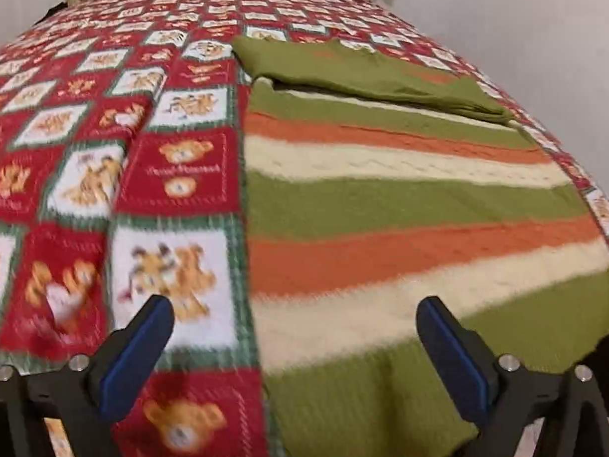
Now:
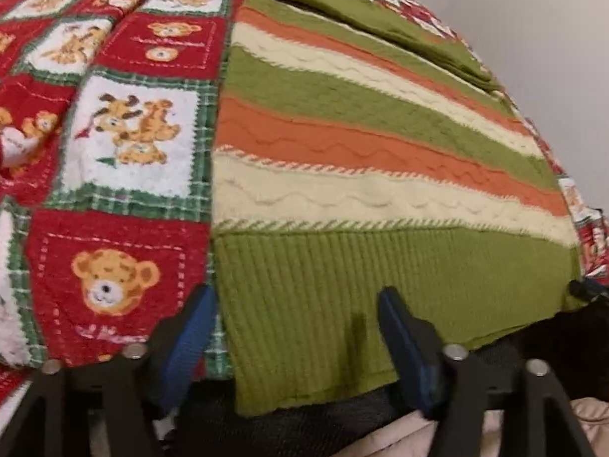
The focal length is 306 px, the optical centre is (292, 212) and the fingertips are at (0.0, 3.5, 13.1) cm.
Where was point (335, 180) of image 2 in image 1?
[368, 299]
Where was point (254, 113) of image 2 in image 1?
[283, 247]
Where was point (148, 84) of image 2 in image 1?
[175, 228]
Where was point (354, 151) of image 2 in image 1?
[382, 261]
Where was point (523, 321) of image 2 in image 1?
[561, 368]
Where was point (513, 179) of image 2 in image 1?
[540, 224]
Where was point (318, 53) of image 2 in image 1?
[333, 152]
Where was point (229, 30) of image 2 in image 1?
[241, 143]
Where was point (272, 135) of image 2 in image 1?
[303, 268]
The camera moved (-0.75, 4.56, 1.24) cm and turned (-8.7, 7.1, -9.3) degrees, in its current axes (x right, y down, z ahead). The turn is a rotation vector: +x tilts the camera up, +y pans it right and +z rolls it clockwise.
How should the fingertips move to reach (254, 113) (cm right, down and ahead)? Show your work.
Match in image 1: (283, 247)
Lens distortion: small
With the camera's turn undone = (283, 247) rotated by (8.7, -7.1, 9.3) degrees = (243, 196)
Shift in y = 196 - 113 = 83 px
Pixels from centre = 196 - 212 = -16 px
Depth = (focal length * move down - pixels from centre * move ahead) / shift = (306 * 4.56 - (-16) * 1.24) / 83 = (1395.36 - (-19.84)) / 83 = 1415.2 / 83 = 17.1 cm
Right of the camera: about -2.2 cm
Down from the camera: about -5.8 cm
From the fingertips = (right, down, depth) - fingertips = (-2.2, -5.8, 17.1) - (0.0, 3.5, 13.1) = (-2.2, -9.3, 4.0) cm
Between the fingers? no
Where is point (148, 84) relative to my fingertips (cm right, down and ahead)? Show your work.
Match in image 1: (175, 228)
Lens distortion: too large to triangulate
Depth by eye: about 15.4 cm
Right of the camera: about -8.5 cm
Down from the camera: about -7.5 cm
From the fingertips = (right, down, depth) - fingertips = (-8.5, -7.5, 15.4) - (0.0, 3.5, 13.1) = (-8.5, -11.0, 2.3) cm
Between the fingers? no
